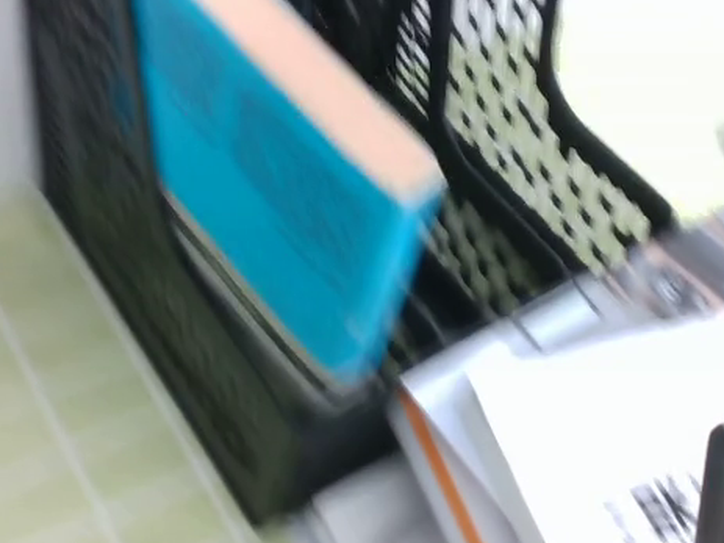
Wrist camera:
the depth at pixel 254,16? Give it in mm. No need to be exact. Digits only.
334
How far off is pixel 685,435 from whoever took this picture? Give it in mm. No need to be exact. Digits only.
378
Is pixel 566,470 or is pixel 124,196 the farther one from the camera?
pixel 124,196
